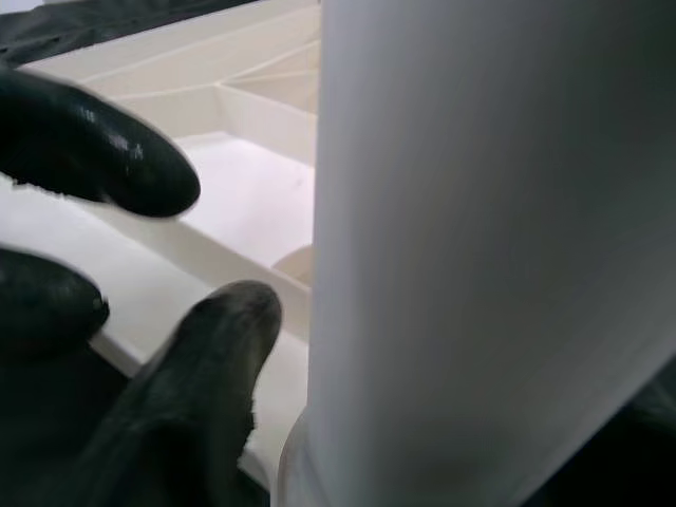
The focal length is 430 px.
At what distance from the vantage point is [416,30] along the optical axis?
41 millimetres

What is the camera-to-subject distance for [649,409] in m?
0.06

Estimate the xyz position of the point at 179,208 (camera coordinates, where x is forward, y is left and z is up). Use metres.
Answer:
(0.088, 0.033, 0.008)

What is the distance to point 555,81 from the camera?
0.04 meters

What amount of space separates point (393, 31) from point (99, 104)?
69mm

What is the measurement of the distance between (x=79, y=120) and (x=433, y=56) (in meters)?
0.07

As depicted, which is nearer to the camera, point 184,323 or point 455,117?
point 455,117

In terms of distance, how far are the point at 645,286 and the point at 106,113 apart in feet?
0.31

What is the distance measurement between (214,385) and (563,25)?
60 mm

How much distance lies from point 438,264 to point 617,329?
2.5 cm

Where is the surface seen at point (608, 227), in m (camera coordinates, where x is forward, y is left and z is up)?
(0.047, -0.030, 0.002)

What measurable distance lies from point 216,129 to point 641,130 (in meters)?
0.26

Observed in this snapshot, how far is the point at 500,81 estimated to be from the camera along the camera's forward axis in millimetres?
42

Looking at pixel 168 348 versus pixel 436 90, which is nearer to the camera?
pixel 436 90

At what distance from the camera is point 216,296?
0.274 ft

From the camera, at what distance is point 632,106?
40 mm

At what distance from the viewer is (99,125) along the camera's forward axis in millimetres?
84

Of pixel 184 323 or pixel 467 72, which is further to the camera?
pixel 184 323

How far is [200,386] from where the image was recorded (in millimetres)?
60

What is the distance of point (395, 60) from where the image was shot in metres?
0.04

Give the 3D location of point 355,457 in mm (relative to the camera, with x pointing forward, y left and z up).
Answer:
(65, -3, -32)
